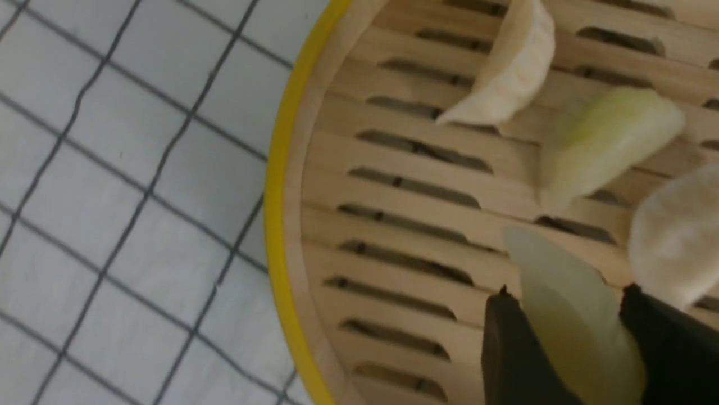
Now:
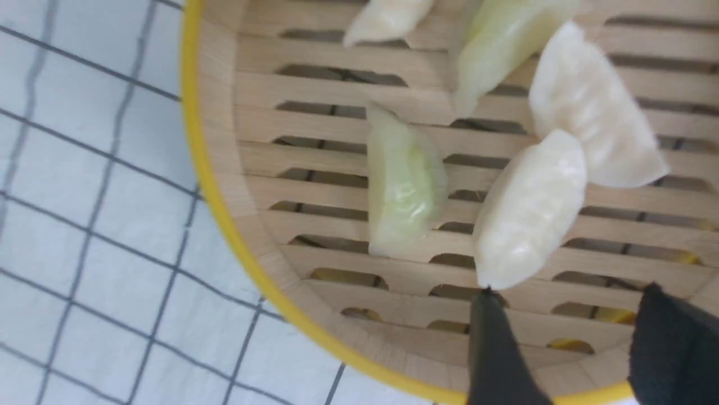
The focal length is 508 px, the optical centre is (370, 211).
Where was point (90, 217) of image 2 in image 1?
[108, 257]
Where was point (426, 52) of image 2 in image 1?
[516, 141]
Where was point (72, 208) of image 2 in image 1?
[89, 244]
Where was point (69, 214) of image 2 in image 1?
[85, 249]
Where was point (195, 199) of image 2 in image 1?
[233, 254]
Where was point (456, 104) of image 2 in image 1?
[543, 200]
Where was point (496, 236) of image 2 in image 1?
hidden
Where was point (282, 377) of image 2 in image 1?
out of view
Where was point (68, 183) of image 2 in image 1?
[90, 213]
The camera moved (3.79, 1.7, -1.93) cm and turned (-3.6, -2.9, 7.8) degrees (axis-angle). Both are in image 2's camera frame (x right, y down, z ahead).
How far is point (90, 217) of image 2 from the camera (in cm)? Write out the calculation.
Same point in image 1: (108, 257)
Lens distortion: small
Corrected for the turn = (108, 257) rotated by (3.6, 2.9, -7.8) degrees = (147, 257)
Disparity in x = 147 - 90 = 57 px
Pixels from centre = 147 - 370 = -223 px
Depth = (focal length * move right - pixels from centre * move ahead) / disparity = (508 * 3.79 - (-223) * (-1.93)) / 57 = (1925.32 - 430.39) / 57 = 1494.93 / 57 = 26.2 cm
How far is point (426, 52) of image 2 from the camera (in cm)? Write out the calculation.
Same point in image 1: (516, 141)
Lens distortion: small
Corrected for the turn = (516, 141) rotated by (3.6, 2.9, -7.8) degrees = (533, 85)
Disparity in x = 533 - 426 = 107 px
Pixels from centre = 533 - 370 = 163 px
Depth = (focal length * move right - pixels from centre * move ahead) / disparity = (508 * 3.79 - 163 * (-1.93)) / 107 = (1925.32 - (-314.59)) / 107 = 2239.91 / 107 = 20.9 cm
